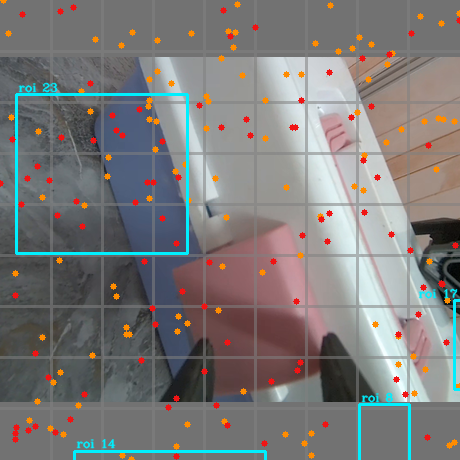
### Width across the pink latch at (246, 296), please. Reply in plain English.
The true width of the pink latch at (246, 296) is 0.044 m.

